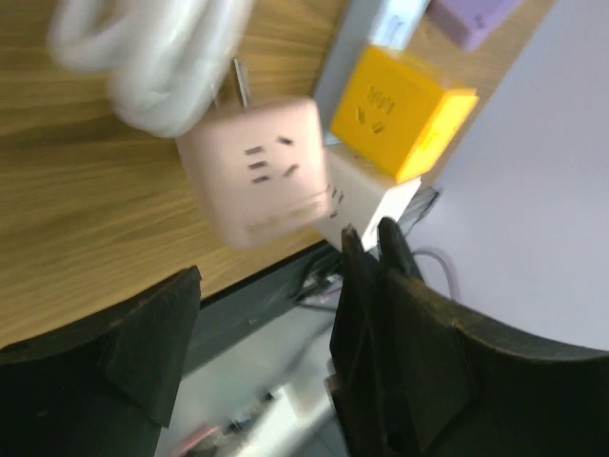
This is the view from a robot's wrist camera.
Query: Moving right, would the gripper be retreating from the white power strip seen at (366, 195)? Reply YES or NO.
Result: NO
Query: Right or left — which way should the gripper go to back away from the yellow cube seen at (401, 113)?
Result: left
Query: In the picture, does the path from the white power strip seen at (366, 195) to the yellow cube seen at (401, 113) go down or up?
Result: up
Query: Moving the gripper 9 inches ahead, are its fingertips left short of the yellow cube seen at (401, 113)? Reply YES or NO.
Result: NO
